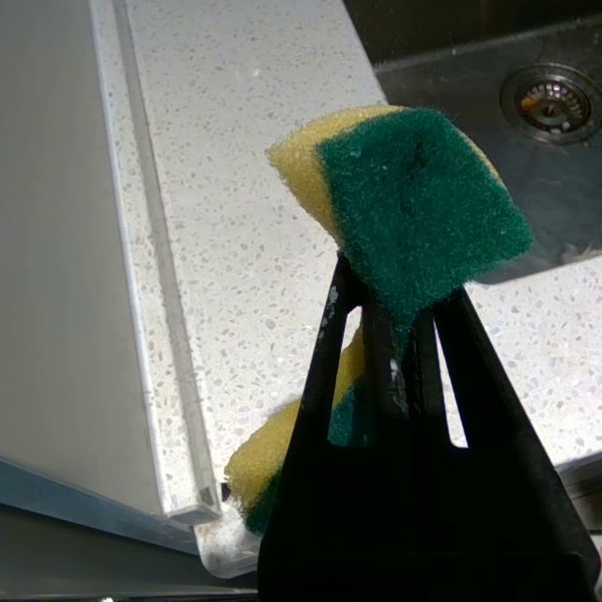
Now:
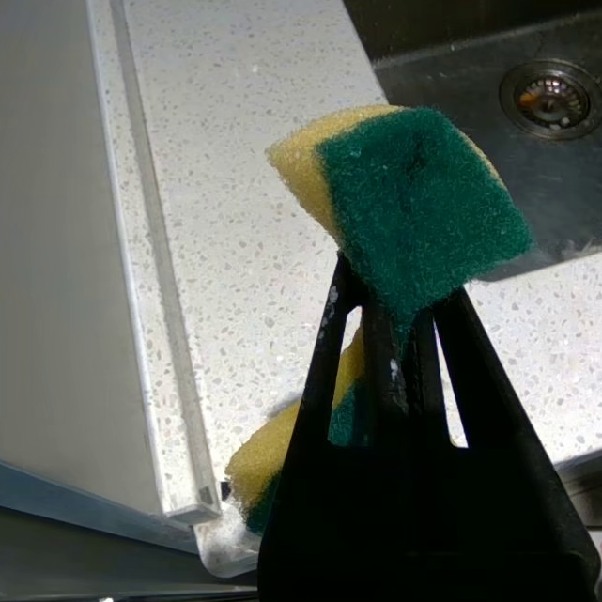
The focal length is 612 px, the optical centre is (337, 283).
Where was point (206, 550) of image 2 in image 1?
[205, 551]
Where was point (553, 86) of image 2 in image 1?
[554, 91]
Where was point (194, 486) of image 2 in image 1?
[195, 486]
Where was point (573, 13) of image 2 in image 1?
[574, 18]
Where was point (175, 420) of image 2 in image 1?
[176, 420]
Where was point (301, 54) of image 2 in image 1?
[303, 58]
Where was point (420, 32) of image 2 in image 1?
[421, 36]
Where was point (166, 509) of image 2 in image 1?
[167, 509]
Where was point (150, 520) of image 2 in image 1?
[151, 520]
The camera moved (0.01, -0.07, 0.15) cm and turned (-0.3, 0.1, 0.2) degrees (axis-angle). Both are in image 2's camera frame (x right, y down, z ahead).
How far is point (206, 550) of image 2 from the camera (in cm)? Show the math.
Same point in image 1: (205, 551)
Lens distortion: small
With the camera's turn undone = (205, 551) rotated by (0.3, -0.1, -0.2) degrees = (205, 548)
Disparity in y = 548 - 550 = -2 px, too small to triangulate
Depth by eye ≈ 27.0 cm
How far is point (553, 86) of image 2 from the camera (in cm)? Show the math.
Same point in image 1: (554, 91)
Lens distortion: small
With the camera's turn undone = (554, 91) rotated by (0.3, -0.1, -0.2) degrees = (552, 87)
Disparity in x = 552 - 553 = -1 px, too small to triangulate
Depth by eye ≈ 67.6 cm
